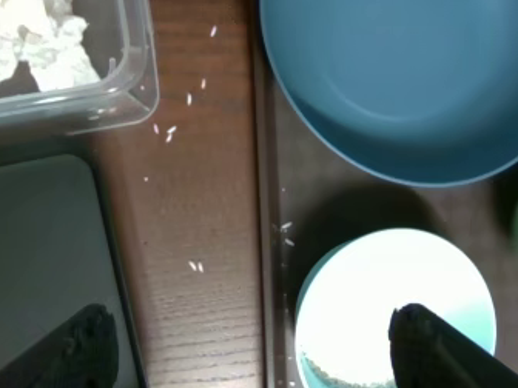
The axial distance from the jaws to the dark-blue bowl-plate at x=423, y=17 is 269 millimeters.
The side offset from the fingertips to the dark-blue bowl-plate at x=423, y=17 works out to 115 millimeters right.
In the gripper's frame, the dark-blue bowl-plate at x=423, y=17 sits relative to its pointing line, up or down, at 8 millimeters up.
